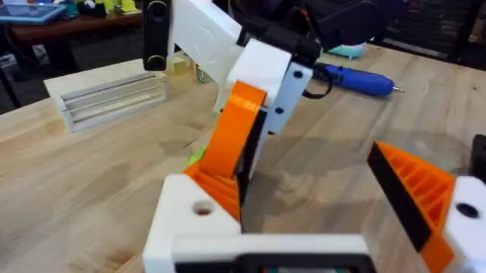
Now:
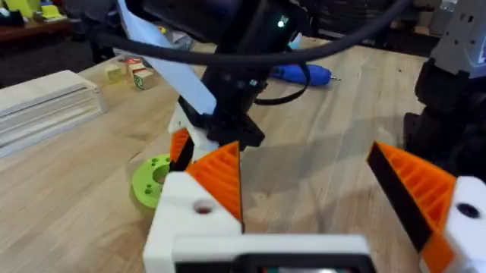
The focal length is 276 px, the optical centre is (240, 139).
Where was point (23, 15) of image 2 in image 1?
[106, 7]
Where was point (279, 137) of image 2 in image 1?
[330, 142]
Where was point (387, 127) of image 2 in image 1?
[452, 147]
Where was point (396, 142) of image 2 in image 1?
[461, 164]
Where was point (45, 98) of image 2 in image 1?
[120, 82]
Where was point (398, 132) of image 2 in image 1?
[464, 154]
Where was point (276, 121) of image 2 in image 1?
[329, 127]
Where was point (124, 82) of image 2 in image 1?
[187, 74]
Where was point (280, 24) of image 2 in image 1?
moved
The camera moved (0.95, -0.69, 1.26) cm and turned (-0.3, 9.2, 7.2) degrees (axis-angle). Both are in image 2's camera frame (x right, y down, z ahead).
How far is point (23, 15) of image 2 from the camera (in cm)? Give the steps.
Match in image 1: (106, 7)
Lens distortion: small
Without the rotation = (106, 7) rotated by (0.3, -9.2, -7.2) degrees = (28, 14)
Shift in x = 28 - 23 = 5 px, too small to triangulate
Depth ≈ 125.1 cm
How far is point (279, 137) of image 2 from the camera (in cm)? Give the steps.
Match in image 1: (330, 142)
Lens distortion: small
Without the rotation = (330, 142) rotated by (0.3, -9.2, -7.2) degrees = (283, 132)
Shift in y = 132 - 137 = -5 px, too small to triangulate
Depth ≈ 47.3 cm
